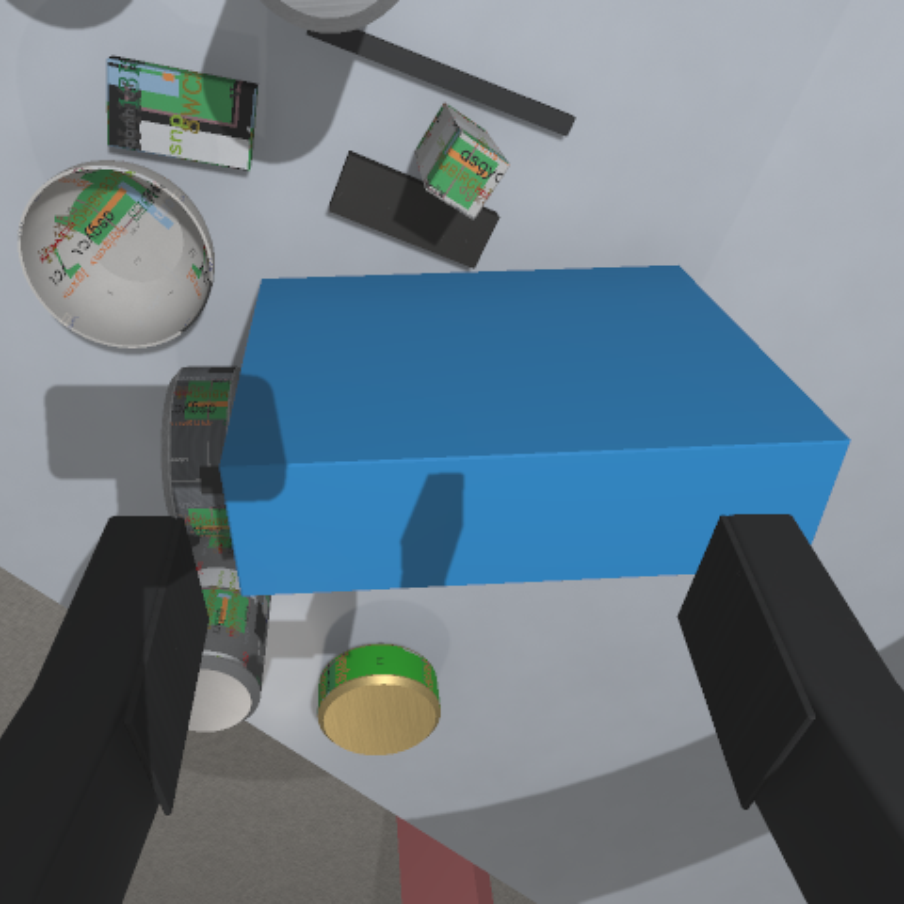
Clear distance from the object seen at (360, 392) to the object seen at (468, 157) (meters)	0.046
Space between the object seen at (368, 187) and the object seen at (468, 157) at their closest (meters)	0.007
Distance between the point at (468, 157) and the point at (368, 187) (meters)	0.072
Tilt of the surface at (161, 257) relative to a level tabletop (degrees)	0
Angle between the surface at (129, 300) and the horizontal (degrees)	45
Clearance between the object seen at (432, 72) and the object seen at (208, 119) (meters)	0.029
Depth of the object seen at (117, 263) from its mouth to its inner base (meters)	0.035
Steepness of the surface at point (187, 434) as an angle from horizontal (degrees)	45
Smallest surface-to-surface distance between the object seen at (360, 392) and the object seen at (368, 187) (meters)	0.004
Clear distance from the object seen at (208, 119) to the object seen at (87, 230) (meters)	0.007
